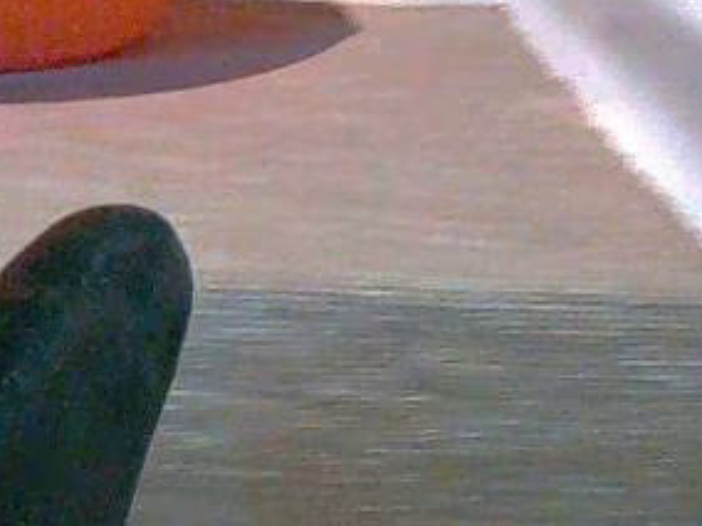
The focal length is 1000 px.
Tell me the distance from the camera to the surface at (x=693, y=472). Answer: about 7.2 in
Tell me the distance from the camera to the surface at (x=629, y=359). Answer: about 6.8 in
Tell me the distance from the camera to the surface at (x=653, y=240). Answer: about 7.4 in
